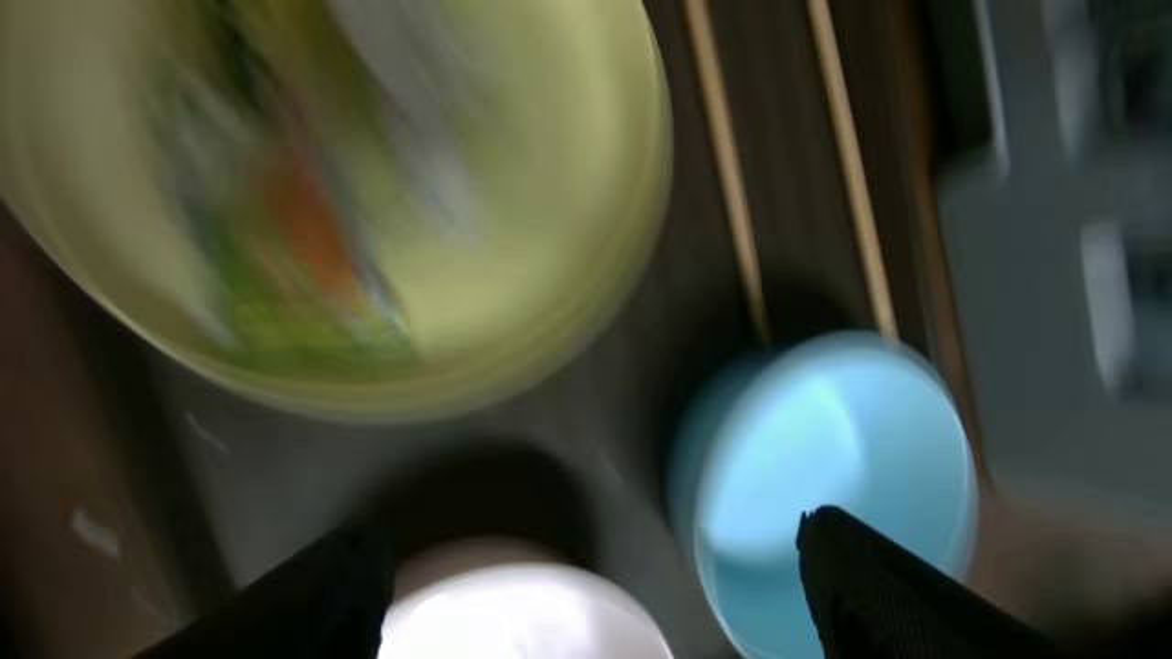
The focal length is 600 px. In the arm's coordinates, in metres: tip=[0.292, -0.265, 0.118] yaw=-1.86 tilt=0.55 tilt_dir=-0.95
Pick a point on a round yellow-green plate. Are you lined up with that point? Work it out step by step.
Round yellow-green plate: at (515, 290)
Where the gripper would land: (467, 414)
Offset right in the image: about 0.016 m
Offset up in the image: about 0.044 m
Image right, in the arm's axes = (cos(yaw), sin(yaw)) = (cos(-1.86), sin(-1.86)) = (-0.285, -0.958)
Image up, in the arm's axes = (-sin(yaw), cos(yaw)) = (0.958, -0.285)
Move = offset right * image right + offset up * image up = 0.016 * (-0.285, -0.958) + 0.044 * (0.958, -0.285) = (0.038, -0.028) m
Target = tip + move = (0.292, -0.265) + (0.038, -0.028) = (0.330, -0.293) m
Length of the move = sqrt(0.038^2 + (-0.028)^2) = 0.047 m
Lined up (within 0.02 m)? 0.047 >= 0.02, so no
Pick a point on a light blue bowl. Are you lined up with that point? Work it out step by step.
Light blue bowl: at (824, 427)
Where the gripper would land: (467, 414)
Offset right in the image: about 0.147 m
Offset up in the image: about -0.010 m
Image right, in the arm's axes = (cos(yaw), sin(yaw)) = (cos(-1.86), sin(-1.86)) = (-0.285, -0.958)
Image up, in the arm's axes = (-sin(yaw), cos(yaw)) = (0.958, -0.285)
Move = offset right * image right + offset up * image up = 0.147 * (-0.285, -0.958) + (-0.010) * (0.958, -0.285) = (-0.051, -0.138) m
Target = tip + move = (0.292, -0.265) + (-0.051, -0.138) = (0.241, -0.403) m
Length of the move = sqrt((-0.051)^2 + (-0.138)^2) = 0.147 m
Lined up (within 0.02 m)? 0.147 >= 0.02, so no
